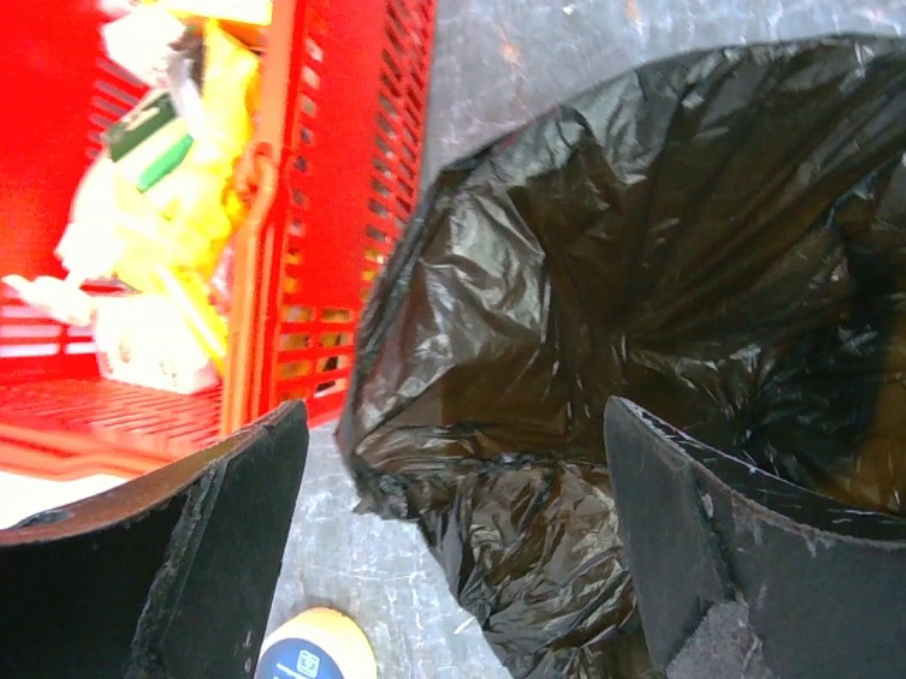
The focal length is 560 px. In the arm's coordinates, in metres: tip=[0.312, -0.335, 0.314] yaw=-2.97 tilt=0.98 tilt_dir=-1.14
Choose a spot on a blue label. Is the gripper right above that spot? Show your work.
Blue label: at (293, 658)
Spot straight below the gripper: (524, 402)
Offset right in the image ≈ -0.248 m
Offset up in the image ≈ -0.225 m
Image right, in the arm's axes = (cos(yaw), sin(yaw)) = (cos(-2.97), sin(-2.97)) = (-0.985, -0.171)
Image up, in the arm's axes = (-sin(yaw), cos(yaw)) = (0.171, -0.985)
Move = offset right × image right + offset up × image up = -0.248 × (-0.985, -0.171) + (-0.225) × (0.171, -0.985) = (0.206, 0.264) m
Goal = tip + move = (0.312, -0.335) + (0.206, 0.264) = (0.518, -0.071) m
Distance to move = √(0.206² + 0.264²) = 0.335 m
Lined up (within 0.02 m)? 0.335 ≥ 0.02, so no
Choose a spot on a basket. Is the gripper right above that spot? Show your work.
Basket: at (331, 163)
Spot straight below the gripper: (524, 402)
Offset right in the image ≈ -0.125 m
Offset up in the image ≈ 0.134 m
Image right, in the arm's axes = (cos(yaw), sin(yaw)) = (cos(-2.97), sin(-2.97)) = (-0.985, -0.171)
Image up, in the arm's axes = (-sin(yaw), cos(yaw)) = (0.171, -0.985)
Move = offset right × image right + offset up × image up = -0.125 × (-0.985, -0.171) + 0.134 × (0.171, -0.985) = (0.146, -0.111) m
Goal = tip + move = (0.312, -0.335) + (0.146, -0.111) = (0.458, -0.446) m
Distance to move = √(0.146² + (-0.111)²) = 0.183 m
Lined up (within 0.02 m)? 0.183 ≥ 0.02, so no
